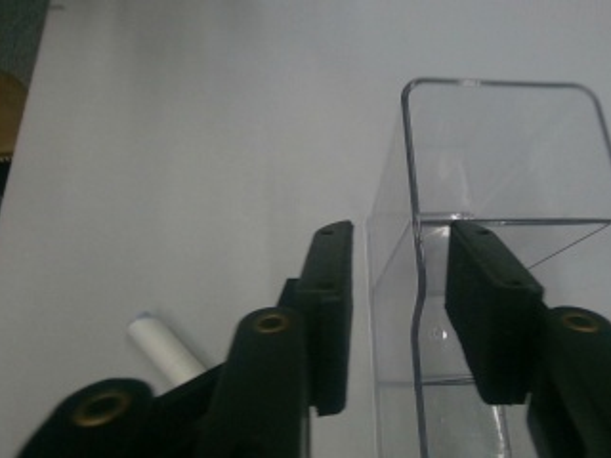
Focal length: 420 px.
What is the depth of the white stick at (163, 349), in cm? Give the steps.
True span ≈ 1.4 cm
Endpoints: (150, 362), (177, 338)
Span in pixels = sqrt((177 - 150)^2 + (362 - 338)^2) = 36 px
Depth = focal length * true span / span in pixels = 420 * 1.4 / 36 = 16.3 cm
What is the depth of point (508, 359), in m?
0.077
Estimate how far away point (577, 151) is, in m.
0.248
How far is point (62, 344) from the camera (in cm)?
18.0
